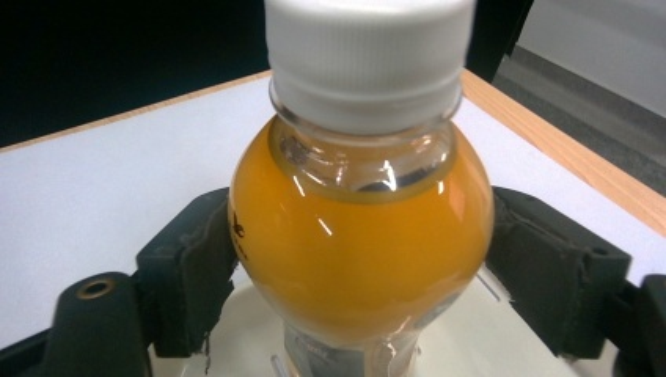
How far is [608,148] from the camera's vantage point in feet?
3.958

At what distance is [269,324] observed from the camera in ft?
0.589

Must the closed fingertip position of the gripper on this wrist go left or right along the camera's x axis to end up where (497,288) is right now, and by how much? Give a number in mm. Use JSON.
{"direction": "right", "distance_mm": 84}

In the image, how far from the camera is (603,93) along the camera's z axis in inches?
53.59

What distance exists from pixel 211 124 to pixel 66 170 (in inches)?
4.46

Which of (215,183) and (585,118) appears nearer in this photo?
(215,183)

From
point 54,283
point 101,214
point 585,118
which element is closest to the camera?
point 54,283

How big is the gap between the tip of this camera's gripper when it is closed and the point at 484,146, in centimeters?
19.9

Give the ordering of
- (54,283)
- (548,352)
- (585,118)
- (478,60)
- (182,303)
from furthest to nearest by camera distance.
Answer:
(585,118), (478,60), (54,283), (548,352), (182,303)

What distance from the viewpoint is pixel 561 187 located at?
24.4 centimetres

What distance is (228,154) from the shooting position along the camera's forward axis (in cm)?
27.0

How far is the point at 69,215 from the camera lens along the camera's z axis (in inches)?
9.17

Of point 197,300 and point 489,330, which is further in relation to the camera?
point 489,330

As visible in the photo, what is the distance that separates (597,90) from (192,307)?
69.53 inches

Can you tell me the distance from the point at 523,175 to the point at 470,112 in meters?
0.079

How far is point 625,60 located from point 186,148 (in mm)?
1555

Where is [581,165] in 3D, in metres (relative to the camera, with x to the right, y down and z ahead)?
(0.204, -0.018, 0.277)

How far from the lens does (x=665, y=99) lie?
1.175 metres

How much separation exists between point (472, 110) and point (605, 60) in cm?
137.2

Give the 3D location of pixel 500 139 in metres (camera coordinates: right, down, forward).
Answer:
(0.137, -0.040, 0.278)

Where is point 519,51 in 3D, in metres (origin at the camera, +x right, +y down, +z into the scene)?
(0.831, -0.610, 1.508)

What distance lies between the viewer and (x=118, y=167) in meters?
0.263

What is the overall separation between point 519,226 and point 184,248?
0.074 meters

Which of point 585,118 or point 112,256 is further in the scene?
point 585,118

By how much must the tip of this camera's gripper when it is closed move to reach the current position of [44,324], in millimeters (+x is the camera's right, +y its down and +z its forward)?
(-166, 68, 73)

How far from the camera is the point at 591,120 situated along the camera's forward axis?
4.241 feet

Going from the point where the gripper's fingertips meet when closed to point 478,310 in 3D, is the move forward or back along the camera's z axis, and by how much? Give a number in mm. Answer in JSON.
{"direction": "forward", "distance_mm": 72}
